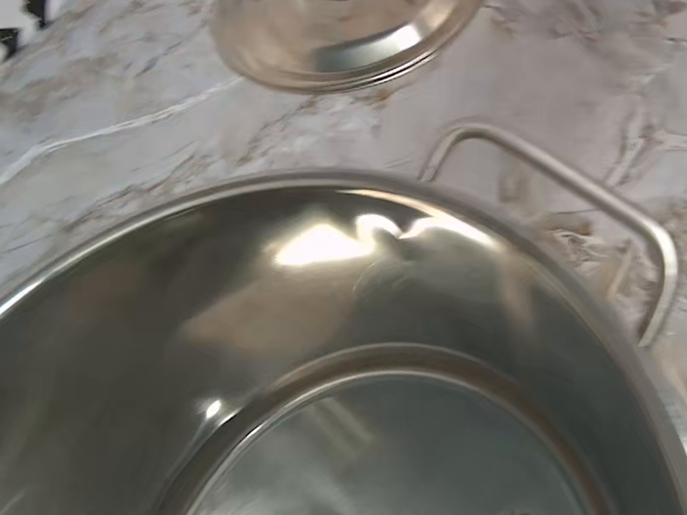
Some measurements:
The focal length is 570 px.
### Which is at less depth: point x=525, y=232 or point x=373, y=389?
The closer one is point x=525, y=232.

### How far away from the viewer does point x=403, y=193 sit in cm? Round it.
Point x=403, y=193 sits about 20 cm away.

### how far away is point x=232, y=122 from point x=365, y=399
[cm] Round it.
~26 cm

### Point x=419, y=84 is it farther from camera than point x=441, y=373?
Yes.

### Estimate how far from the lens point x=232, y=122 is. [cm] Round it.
The depth is 50 cm.

